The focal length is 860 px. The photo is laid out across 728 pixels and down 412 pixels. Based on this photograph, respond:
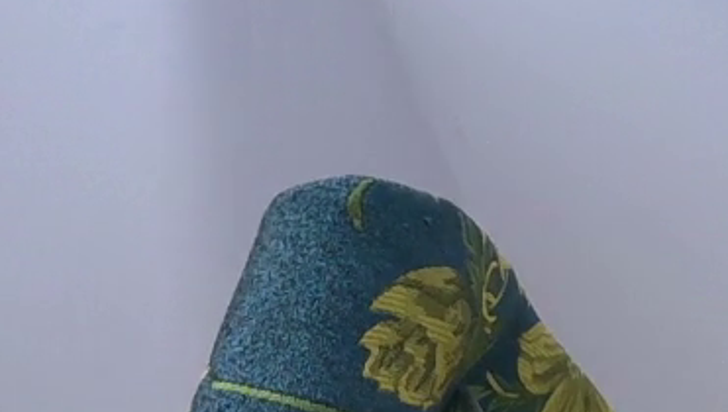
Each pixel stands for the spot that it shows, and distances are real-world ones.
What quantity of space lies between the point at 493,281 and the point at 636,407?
858 mm

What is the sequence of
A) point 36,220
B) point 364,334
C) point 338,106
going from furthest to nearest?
point 338,106
point 36,220
point 364,334

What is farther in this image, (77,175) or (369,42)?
(369,42)

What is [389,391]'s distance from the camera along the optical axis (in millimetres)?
115

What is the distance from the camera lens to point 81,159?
0.70 metres

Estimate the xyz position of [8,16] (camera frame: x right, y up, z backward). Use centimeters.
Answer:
(-25.9, 13.6, -67.2)

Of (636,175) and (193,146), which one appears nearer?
(193,146)

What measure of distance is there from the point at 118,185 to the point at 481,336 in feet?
2.00

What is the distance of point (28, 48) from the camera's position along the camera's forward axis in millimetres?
677

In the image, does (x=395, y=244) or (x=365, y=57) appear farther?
(x=365, y=57)

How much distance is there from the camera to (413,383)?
0.386 ft

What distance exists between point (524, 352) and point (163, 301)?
62.0 cm

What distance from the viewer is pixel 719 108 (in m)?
0.69

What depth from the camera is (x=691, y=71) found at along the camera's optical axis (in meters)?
0.70

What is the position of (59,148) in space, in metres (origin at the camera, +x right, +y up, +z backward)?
(-0.233, 0.042, -0.690)

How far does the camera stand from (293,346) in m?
0.12

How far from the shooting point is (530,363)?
5.77 inches

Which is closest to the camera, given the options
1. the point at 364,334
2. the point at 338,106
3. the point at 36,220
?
the point at 364,334

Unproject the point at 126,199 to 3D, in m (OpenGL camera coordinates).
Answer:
(-0.189, 0.003, -0.709)

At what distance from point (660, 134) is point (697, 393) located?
282mm

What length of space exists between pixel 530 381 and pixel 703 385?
0.77 metres

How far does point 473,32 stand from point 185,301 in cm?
38.4

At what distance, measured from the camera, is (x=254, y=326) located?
0.396 ft
